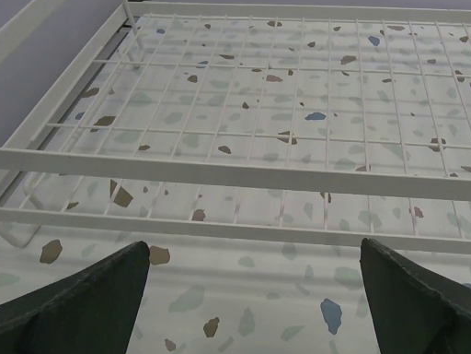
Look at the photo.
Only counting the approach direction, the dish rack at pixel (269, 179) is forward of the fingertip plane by 1.8in.
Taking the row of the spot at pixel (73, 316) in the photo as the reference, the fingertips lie above it.
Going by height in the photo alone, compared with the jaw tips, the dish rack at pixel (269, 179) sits higher.
